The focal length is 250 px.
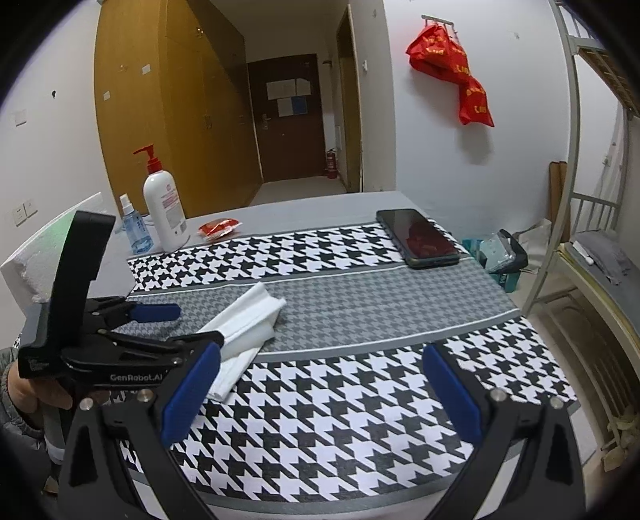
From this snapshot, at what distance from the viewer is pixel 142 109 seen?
0.92 metres

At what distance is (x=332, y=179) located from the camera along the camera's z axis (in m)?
3.46

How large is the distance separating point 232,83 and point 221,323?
3.06 metres

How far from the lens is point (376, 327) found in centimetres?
21.7

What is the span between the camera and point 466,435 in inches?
2.35

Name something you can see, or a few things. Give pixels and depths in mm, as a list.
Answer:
- cloth (247,319): 213 mm

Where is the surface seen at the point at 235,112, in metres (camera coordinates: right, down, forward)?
(-0.994, -1.872, 2.297)

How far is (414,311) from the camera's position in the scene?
22.7cm

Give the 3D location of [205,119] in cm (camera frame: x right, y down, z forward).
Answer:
(-94.0, -124.8, 154.8)

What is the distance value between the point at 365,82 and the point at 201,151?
1.32 meters

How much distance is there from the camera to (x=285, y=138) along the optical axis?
10.885 ft

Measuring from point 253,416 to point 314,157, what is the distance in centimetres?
386.2

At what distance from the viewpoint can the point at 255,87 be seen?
2791mm

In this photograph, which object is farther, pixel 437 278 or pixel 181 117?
pixel 181 117

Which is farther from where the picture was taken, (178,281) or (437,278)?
(178,281)

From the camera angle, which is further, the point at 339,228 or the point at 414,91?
the point at 414,91

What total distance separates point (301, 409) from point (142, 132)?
5.456 feet

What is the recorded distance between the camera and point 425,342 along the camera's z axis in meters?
0.20
